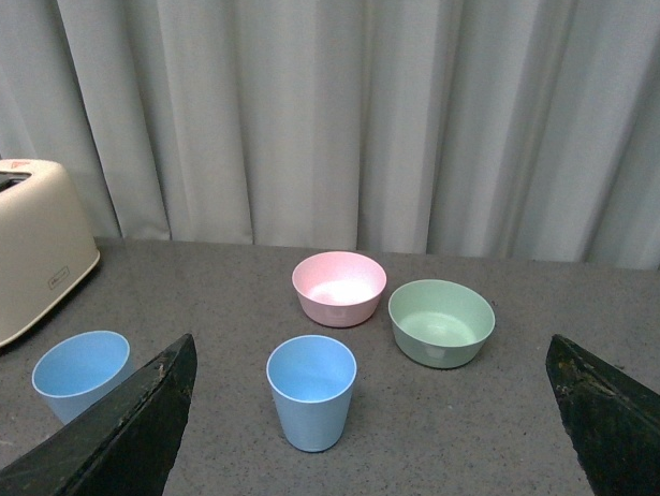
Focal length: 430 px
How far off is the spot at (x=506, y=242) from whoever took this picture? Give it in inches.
28.2 in
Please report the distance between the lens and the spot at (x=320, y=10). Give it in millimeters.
512 mm
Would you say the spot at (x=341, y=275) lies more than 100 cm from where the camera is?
No
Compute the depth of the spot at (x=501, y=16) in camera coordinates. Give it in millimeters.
533 mm
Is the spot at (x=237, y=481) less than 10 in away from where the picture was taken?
No
